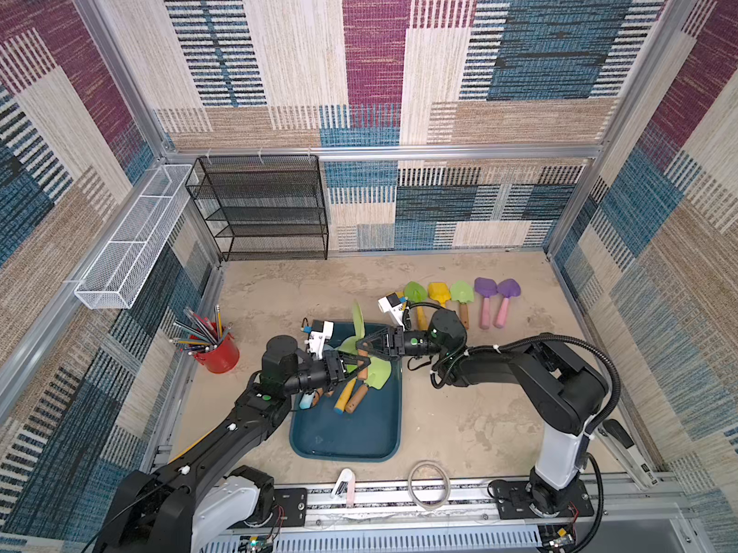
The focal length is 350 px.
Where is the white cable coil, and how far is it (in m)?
(427, 508), 0.743 m
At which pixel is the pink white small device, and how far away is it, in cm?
(344, 491), 75.7 cm
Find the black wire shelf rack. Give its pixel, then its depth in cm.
(252, 206), 111.0 cm
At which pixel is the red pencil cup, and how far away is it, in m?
(228, 350), 0.981 m
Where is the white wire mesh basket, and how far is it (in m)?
(116, 277), 0.718 m
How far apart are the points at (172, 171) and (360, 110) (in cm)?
53.1
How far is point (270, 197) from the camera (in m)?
1.097
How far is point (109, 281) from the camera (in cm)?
71.1
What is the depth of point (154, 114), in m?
0.878
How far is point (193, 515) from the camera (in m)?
0.423
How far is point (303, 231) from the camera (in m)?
1.183
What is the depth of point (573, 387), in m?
0.515
